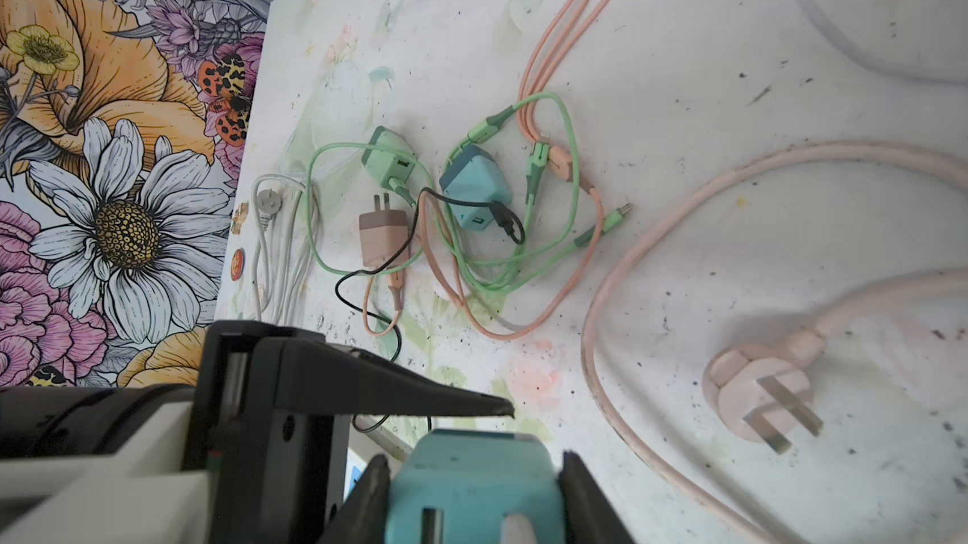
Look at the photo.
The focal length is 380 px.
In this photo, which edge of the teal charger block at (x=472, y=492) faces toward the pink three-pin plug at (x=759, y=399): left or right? right
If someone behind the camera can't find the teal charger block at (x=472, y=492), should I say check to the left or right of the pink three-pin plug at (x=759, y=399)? left
